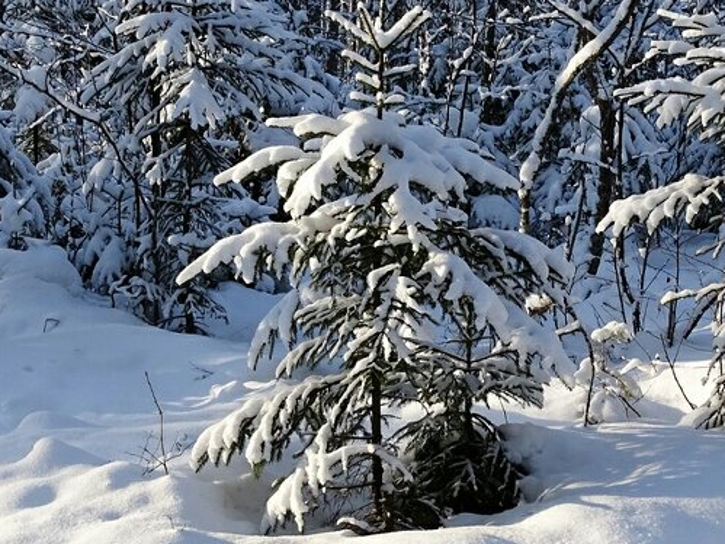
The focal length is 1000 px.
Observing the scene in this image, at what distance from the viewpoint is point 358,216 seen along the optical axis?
3.94 metres

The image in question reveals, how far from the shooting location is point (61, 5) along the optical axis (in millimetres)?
12364

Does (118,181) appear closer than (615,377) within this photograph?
No

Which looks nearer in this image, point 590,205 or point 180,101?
point 180,101

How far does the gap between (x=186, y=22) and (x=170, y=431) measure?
3.26m

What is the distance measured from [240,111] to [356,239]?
3.75m

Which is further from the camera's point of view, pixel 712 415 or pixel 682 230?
pixel 682 230

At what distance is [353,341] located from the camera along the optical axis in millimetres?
4064

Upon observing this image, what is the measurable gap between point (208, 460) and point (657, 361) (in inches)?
129

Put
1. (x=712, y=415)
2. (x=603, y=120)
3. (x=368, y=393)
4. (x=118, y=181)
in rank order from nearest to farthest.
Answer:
1. (x=368, y=393)
2. (x=712, y=415)
3. (x=603, y=120)
4. (x=118, y=181)

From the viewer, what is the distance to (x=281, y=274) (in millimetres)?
4067

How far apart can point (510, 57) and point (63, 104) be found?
16.5ft

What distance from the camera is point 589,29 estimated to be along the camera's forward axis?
21.3ft

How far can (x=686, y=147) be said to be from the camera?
38.3 feet

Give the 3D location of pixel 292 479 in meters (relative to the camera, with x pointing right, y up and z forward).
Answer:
(-0.28, -0.82, 4.02)

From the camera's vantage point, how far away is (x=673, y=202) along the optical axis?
16.3ft

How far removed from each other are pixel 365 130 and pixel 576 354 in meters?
3.66

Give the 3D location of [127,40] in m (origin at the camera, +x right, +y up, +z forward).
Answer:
(-1.93, 1.91, 8.09)

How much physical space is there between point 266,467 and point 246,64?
3.74 m

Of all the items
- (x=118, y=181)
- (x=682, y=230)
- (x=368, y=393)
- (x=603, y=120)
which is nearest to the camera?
(x=368, y=393)

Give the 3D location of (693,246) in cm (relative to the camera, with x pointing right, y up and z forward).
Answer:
(421, 34, 1292)

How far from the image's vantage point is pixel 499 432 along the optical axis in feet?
15.4

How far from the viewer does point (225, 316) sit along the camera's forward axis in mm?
8830
